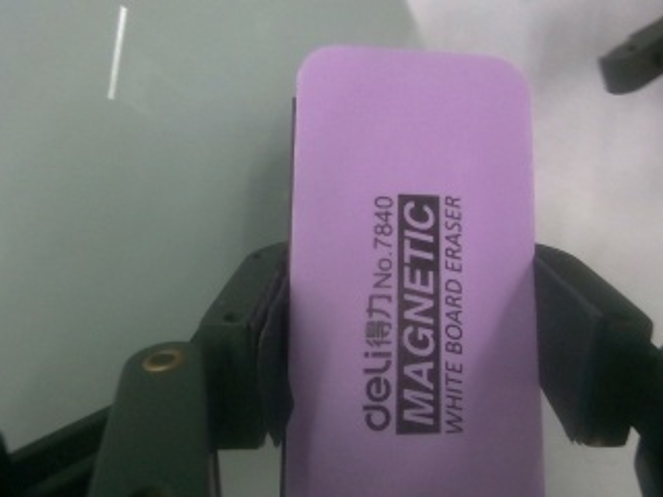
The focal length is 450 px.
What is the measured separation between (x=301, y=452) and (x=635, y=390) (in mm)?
53

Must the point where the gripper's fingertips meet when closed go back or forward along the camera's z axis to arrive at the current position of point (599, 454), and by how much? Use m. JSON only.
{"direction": "forward", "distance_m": 0.050}

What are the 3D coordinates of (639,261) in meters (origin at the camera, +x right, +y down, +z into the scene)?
(0.141, 0.006, 0.196)

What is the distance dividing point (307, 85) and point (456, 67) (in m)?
0.03

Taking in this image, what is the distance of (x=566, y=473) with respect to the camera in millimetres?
162

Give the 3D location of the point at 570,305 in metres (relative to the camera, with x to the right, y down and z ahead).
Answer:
(0.038, 0.009, 0.068)

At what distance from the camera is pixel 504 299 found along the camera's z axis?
0.259 ft

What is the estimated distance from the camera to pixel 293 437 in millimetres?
75

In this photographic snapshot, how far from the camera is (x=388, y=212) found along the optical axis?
0.08 m

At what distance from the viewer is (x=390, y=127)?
3.27 inches

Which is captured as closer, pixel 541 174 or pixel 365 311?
pixel 365 311

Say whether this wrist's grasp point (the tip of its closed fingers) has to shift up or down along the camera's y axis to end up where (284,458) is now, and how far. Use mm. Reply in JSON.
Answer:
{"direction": "down", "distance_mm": 27}

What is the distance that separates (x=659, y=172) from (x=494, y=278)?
0.648 feet

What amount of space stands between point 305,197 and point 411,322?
29 millimetres

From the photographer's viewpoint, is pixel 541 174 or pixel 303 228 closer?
pixel 303 228

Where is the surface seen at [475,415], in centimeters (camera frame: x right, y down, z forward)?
(2.5, 2.9, 7.6)

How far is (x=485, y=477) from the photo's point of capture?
74mm

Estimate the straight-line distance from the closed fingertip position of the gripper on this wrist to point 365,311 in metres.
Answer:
0.04

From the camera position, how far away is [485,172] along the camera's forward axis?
0.08 metres

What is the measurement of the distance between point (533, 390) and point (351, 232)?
0.04 m

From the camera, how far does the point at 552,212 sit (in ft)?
0.71

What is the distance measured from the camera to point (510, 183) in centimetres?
8.2

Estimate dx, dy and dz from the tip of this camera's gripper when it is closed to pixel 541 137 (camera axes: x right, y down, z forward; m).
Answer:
(0.098, -0.069, 0.126)

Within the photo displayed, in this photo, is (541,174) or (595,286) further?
(541,174)

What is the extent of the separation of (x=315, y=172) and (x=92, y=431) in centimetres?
5.3
